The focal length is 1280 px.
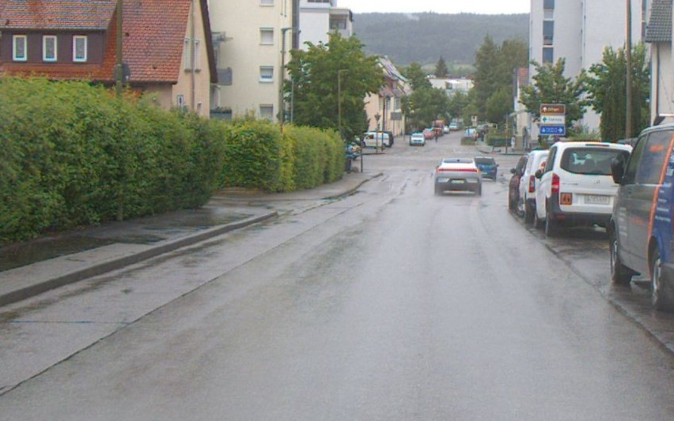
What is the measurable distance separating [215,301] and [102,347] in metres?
3.29

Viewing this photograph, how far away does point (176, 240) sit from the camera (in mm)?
21736

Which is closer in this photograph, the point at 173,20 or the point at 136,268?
the point at 136,268

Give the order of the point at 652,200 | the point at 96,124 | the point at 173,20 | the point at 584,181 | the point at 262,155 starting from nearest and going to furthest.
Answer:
the point at 652,200 → the point at 96,124 → the point at 584,181 → the point at 262,155 → the point at 173,20

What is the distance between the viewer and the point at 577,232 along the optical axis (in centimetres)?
2581

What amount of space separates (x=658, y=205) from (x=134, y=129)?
1320 centimetres

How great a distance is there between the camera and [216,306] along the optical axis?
13.0m

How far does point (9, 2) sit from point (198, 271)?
37.4m

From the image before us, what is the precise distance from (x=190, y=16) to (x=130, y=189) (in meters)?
27.1

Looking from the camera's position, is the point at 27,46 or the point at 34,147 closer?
the point at 34,147

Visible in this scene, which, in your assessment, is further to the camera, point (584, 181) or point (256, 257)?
point (584, 181)

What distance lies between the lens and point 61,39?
49.8 m

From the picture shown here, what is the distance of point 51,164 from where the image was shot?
65.2ft

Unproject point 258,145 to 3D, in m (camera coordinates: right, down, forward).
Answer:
(-2.90, -2.28, 47.28)

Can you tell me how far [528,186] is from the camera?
3206 cm

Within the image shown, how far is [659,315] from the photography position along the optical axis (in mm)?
12422

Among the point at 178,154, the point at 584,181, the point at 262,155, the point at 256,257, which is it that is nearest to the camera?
the point at 256,257

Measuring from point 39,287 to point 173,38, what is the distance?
122ft

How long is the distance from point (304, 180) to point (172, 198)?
2550 centimetres

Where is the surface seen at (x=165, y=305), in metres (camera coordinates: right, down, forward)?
(-1.76, 0.93, 13.40)

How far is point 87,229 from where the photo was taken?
73.8 ft

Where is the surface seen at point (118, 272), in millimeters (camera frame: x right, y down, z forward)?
(-2876, 772, 17174)

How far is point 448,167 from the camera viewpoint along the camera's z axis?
52.9 metres
